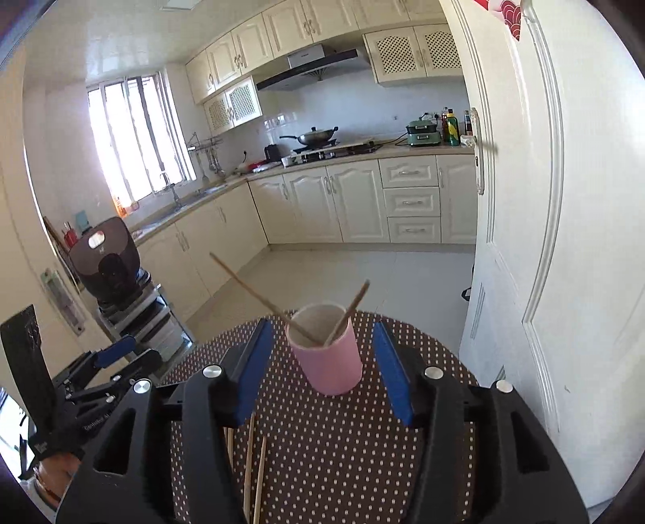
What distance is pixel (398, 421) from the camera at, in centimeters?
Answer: 25 cm.
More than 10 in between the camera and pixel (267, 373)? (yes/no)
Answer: Yes.
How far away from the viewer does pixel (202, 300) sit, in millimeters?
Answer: 1690 mm.
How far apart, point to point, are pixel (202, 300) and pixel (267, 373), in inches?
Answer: 61 in.
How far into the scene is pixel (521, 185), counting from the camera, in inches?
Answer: 13 in.
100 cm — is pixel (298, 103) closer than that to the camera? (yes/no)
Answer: No.
